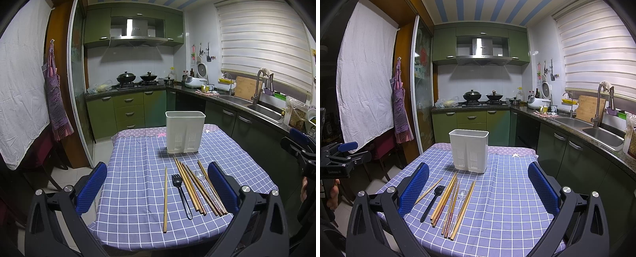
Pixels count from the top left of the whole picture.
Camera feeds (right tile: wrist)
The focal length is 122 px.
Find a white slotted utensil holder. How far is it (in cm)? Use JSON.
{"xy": [469, 150], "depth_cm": 44.4}
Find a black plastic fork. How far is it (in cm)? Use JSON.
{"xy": [432, 200], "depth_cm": 31.9}
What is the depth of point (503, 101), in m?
2.394
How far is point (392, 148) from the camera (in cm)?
133.3
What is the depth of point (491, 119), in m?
1.943
